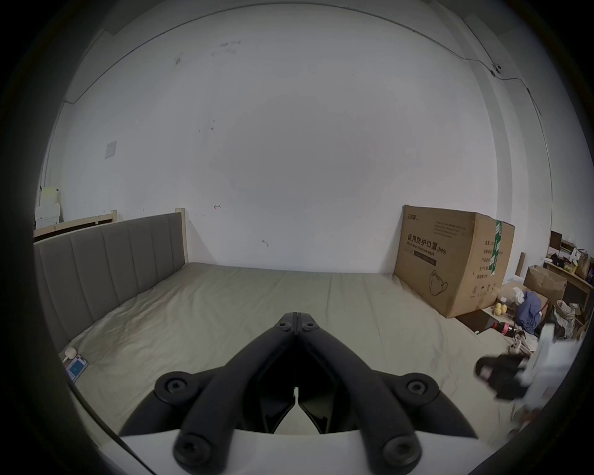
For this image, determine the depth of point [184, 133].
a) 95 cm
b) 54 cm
a) 95 cm
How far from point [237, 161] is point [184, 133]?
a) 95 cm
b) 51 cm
b) 51 cm
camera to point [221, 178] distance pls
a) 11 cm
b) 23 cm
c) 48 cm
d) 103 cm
d) 103 cm
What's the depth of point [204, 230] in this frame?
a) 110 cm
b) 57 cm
a) 110 cm
